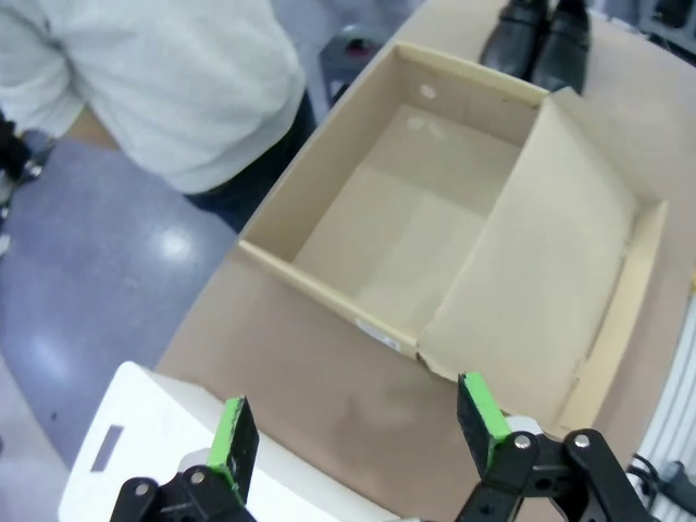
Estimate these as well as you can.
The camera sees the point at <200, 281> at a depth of 61.6 inches.
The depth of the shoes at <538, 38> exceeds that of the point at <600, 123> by 5.8 inches.
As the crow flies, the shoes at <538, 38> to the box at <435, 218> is 14.9 inches.
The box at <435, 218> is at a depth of 19.3 inches.
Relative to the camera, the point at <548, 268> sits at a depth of 14.4 inches.
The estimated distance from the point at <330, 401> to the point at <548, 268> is 11.2 inches.
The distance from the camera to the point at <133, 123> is 17.5 inches.
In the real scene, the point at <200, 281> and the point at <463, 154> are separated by 52.6 inches, point to point.
